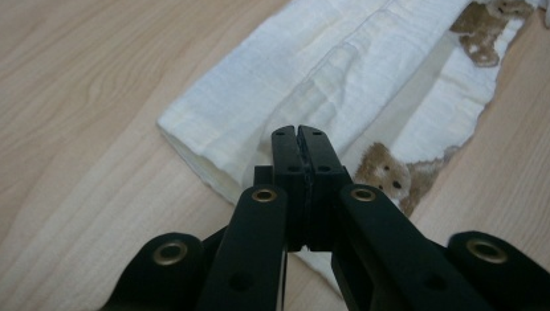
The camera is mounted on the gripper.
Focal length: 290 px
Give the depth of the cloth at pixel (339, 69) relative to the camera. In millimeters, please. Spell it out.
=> one hundred seventy-one millimetres
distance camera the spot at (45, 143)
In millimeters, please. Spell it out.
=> one hundred sixty-four millimetres
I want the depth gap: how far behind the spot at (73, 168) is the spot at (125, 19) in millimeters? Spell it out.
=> forty-four millimetres
